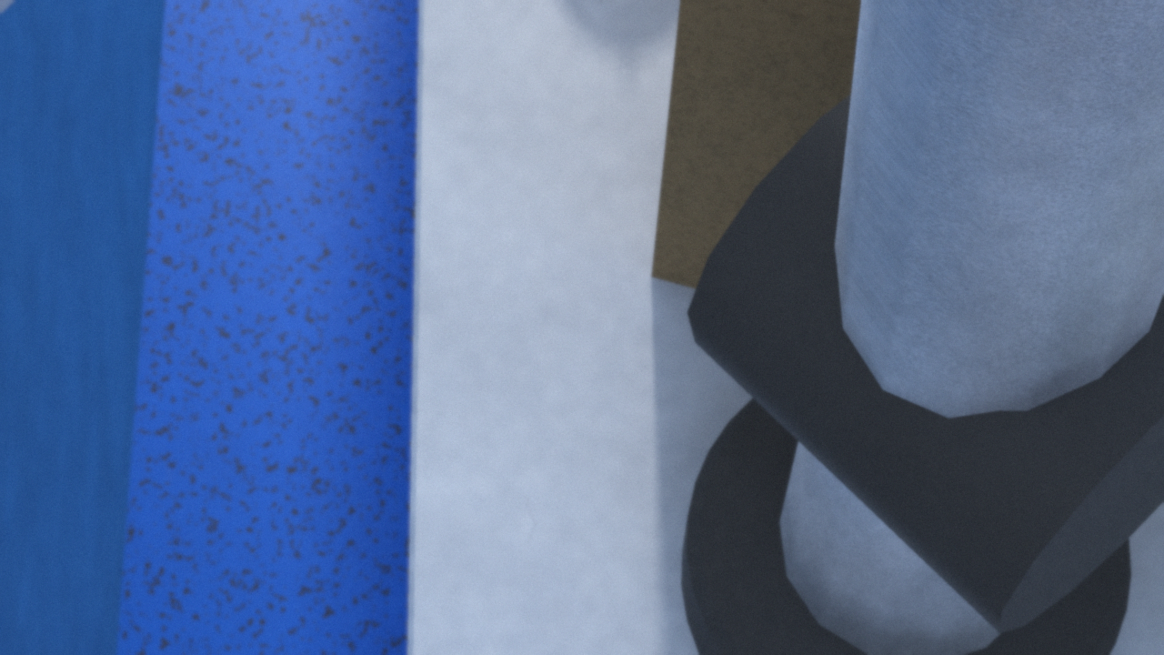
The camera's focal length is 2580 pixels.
### Tell me the distance between the camera and the spot at (85, 147).
1.448m

### Is the spot at (316, 377) nearer to the point the photo was taken from than the spot at (937, 494)? Return a boolean.
false

### So how far away from us is the spot at (645, 82) in this picture?
0.936m

### Work out how far the spot at (1157, 311) is from the camera's viewpoint.
0.641m

### What distance separates the spot at (85, 147) from the spot at (958, 639)?
0.798m

